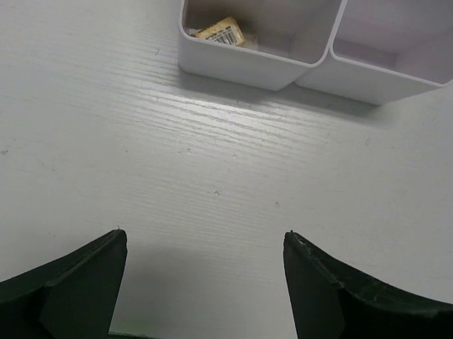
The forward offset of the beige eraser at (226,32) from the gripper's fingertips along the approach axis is 17 centimetres.
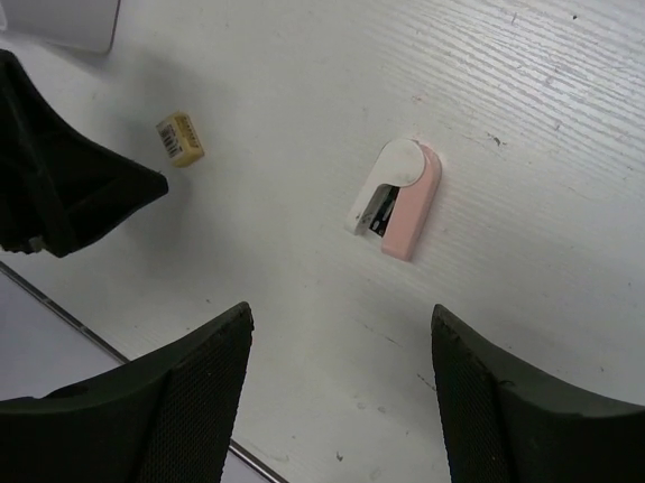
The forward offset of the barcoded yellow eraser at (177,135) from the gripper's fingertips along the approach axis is 18 centimetres.
